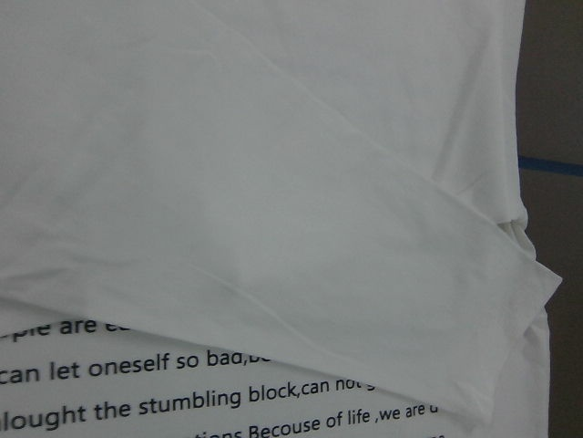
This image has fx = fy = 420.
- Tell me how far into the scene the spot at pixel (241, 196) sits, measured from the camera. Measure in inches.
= 9.9
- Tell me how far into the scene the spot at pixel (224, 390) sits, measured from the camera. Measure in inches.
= 9.5
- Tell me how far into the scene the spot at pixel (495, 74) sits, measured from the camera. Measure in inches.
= 13.3
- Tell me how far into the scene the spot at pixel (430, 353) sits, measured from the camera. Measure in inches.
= 11.6
